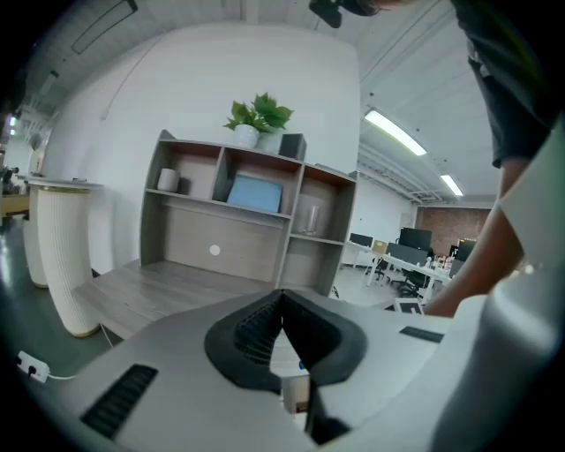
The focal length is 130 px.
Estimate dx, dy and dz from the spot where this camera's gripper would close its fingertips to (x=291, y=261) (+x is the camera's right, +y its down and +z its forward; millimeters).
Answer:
(44, 128, 537)

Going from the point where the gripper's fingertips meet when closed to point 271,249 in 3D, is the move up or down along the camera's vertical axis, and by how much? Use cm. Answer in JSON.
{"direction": "down", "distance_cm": 6.1}

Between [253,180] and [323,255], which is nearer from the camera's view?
[253,180]

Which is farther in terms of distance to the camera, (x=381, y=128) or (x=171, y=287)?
(x=381, y=128)

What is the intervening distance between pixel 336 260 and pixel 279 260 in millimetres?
259

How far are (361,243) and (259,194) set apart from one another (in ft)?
10.561

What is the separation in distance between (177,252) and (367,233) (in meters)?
4.382

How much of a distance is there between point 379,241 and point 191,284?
304.5 cm

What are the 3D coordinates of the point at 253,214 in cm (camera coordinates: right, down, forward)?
(-12.2, -5.0, 58.3)

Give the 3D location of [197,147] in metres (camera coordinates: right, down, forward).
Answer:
(-0.342, -0.317, 0.445)

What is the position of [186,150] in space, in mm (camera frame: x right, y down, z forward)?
(-424, -336, 477)

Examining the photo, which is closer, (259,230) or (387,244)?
(259,230)

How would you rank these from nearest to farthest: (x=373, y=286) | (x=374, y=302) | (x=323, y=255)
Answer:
(x=323, y=255) < (x=374, y=302) < (x=373, y=286)

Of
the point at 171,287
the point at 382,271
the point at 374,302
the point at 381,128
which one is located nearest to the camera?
the point at 171,287

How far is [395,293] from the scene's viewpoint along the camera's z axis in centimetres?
217.6

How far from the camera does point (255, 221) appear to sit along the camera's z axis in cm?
58.9

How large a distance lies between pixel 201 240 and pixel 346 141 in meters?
0.915

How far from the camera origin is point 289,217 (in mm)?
489

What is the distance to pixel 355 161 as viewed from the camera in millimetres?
644

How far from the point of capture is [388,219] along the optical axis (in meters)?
3.674

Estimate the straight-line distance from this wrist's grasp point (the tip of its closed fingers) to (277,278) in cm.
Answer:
43.1

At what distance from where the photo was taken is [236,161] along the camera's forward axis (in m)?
0.555

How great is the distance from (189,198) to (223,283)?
1.229 ft

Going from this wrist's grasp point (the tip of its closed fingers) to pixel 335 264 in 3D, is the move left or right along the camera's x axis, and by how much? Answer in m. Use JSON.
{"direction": "right", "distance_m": 0.237}

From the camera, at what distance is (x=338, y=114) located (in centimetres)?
60.3

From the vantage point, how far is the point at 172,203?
519 millimetres

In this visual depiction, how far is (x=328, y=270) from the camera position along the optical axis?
599 millimetres
